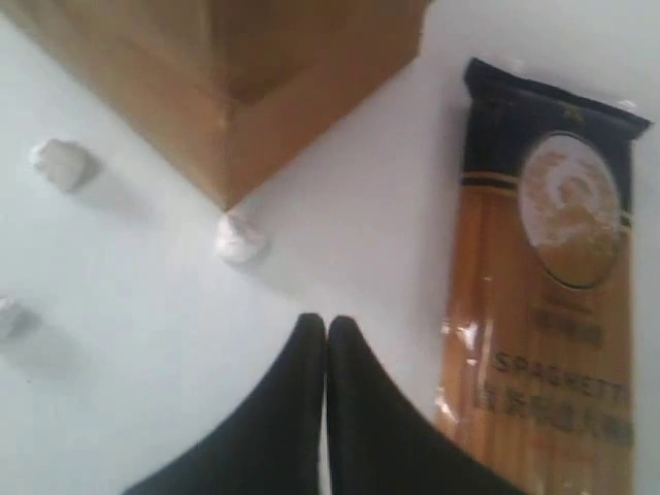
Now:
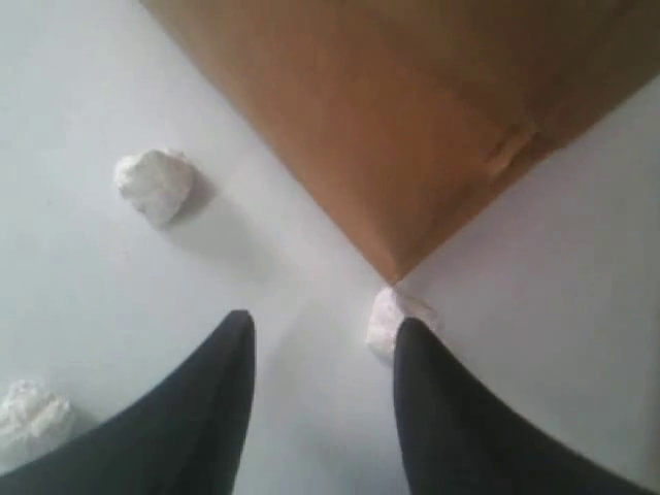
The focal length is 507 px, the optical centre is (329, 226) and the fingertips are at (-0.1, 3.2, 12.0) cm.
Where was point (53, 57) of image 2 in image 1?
out of view
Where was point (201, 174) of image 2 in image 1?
[91, 155]
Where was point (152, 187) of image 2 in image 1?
[55, 164]
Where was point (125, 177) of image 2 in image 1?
[35, 158]
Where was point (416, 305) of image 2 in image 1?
[246, 226]
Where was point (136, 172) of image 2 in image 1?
[43, 154]
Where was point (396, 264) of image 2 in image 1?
[220, 194]
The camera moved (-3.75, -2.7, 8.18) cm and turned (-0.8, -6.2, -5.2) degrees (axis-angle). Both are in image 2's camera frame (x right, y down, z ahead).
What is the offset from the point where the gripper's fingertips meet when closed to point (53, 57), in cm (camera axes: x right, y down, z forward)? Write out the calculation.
Same point in image 1: out of view, so can't triangulate
Depth by eye: about 15.5 cm
Right of the camera: about -8.3 cm
Down from the camera: about -5.1 cm
Offset = (right, down, depth) - fingertips = (-8.3, -5.1, 15.5) - (-0.1, 3.2, 12.0) = (-8.2, -8.3, 3.5) cm
Would the fingertips close on that exact spot? no
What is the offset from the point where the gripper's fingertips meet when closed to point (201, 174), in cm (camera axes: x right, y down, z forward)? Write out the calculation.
Same point in image 1: (91, 155)
Lens distortion: small
Without the rotation = (91, 155) rotated by (0.8, 6.2, 5.2) degrees = (162, 133)
Disparity in y = 133 - 174 = -41 px
Pixels from centre = 133 - 226 = -93 px
Depth = (focal length * move down - pixels from centre * move ahead) / disparity = (507 * (-2.7) - (-93) * 8.18) / (-41) = (-1368.9 - (-760.74)) / (-41) = -608.16 / (-41) = 14.8 cm
Right of the camera = (x - centre x) * depth / focal length = (201 - 329) * 14.8 / 507 = -3.7 cm
Down from the camera = (y - centre y) * depth / focal length = (174 - 226) * 14.8 / 507 = -1.5 cm
Offset = (right, down, depth) - fingertips = (-3.7, -1.5, 14.8) - (-0.1, 3.2, 12.0) = (-3.6, -4.7, 2.8) cm
Would the fingertips close on that exact spot? no
